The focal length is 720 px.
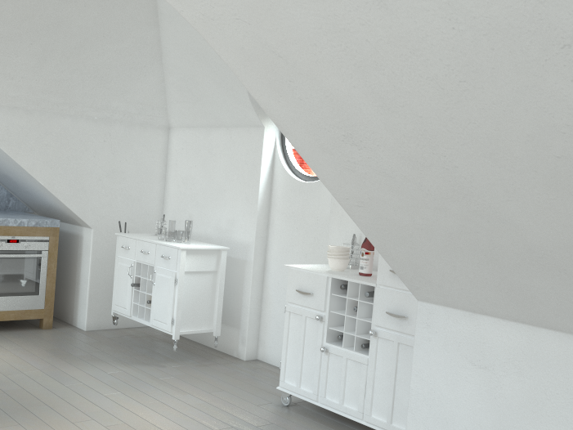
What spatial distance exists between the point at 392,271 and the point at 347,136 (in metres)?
1.48

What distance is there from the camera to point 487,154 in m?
2.35

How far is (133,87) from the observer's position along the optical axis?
6084mm

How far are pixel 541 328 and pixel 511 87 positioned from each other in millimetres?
1496

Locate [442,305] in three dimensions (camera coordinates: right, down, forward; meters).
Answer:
(0.76, 0.44, 3.55)

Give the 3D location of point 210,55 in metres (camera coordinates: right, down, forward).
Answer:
(-0.57, -1.20, 5.40)

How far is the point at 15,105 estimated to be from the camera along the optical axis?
18.8 feet

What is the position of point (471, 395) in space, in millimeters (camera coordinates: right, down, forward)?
(862, 842, 3421)

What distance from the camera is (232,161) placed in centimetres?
602

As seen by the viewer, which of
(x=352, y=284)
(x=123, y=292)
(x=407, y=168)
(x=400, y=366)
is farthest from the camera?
(x=123, y=292)

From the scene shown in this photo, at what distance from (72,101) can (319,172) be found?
3556mm

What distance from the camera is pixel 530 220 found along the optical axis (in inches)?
99.8

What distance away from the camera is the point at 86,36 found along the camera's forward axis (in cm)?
540

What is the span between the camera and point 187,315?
5529 mm

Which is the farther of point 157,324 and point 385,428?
point 157,324

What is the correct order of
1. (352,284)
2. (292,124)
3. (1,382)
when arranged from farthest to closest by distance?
(1,382)
(352,284)
(292,124)

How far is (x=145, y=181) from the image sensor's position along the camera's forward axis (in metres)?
6.63

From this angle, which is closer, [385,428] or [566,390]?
[566,390]

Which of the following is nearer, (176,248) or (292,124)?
(292,124)

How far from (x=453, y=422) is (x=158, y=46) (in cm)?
369

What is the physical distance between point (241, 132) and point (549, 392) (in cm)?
349

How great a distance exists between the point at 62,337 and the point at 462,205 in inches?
170

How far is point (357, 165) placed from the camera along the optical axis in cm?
286
